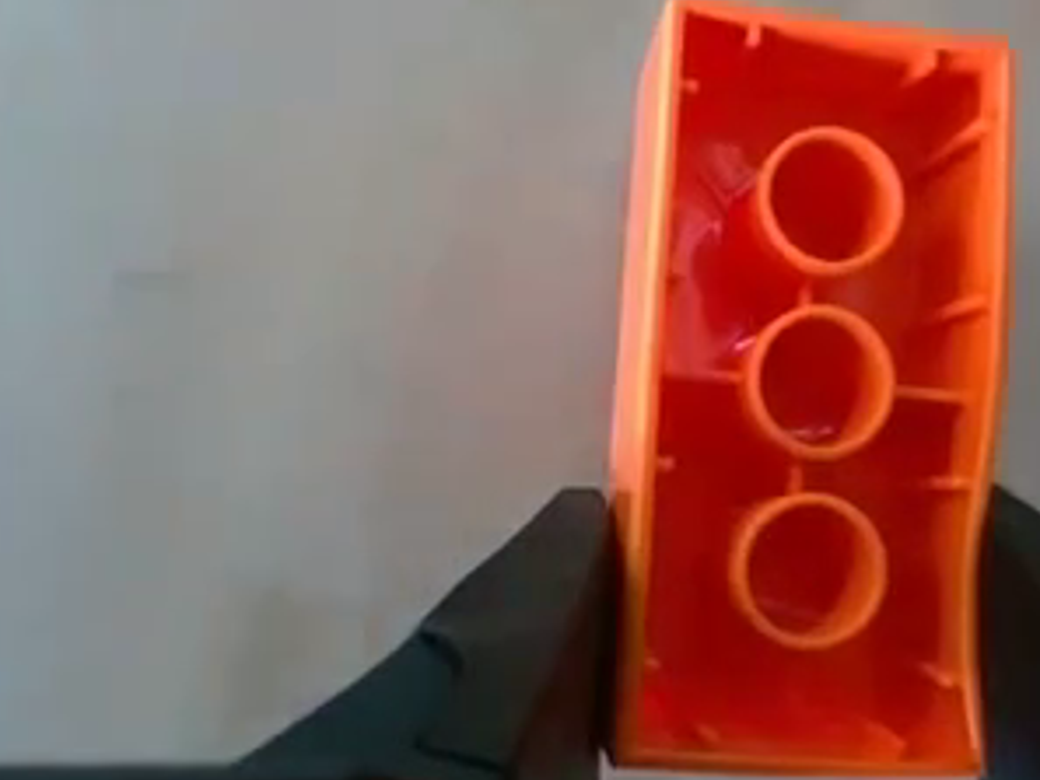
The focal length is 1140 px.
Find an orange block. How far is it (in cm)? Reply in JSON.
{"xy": [807, 379], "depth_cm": 9.8}
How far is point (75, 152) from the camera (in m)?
0.121
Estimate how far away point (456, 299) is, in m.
0.124
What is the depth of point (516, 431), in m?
0.123
